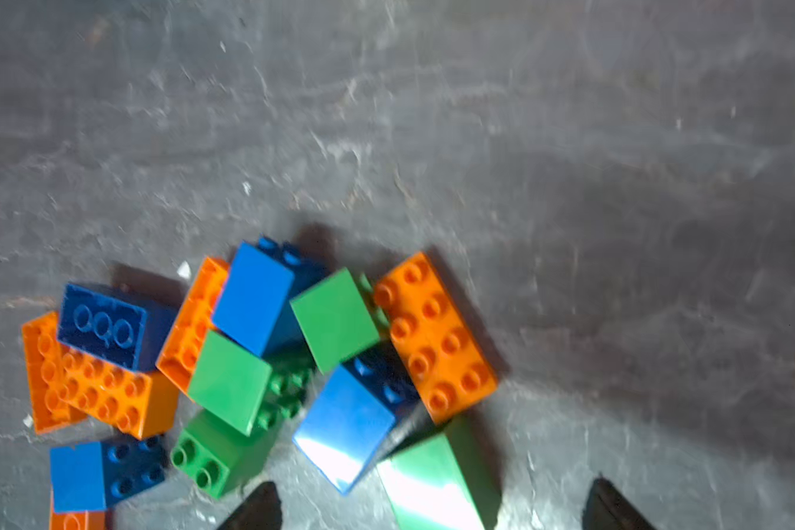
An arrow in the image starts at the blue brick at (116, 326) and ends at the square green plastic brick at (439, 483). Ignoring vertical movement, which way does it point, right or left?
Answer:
right
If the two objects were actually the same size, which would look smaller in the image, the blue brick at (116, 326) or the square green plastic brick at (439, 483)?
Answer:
the blue brick
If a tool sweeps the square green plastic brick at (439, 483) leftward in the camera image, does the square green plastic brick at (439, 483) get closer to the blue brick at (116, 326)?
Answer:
yes
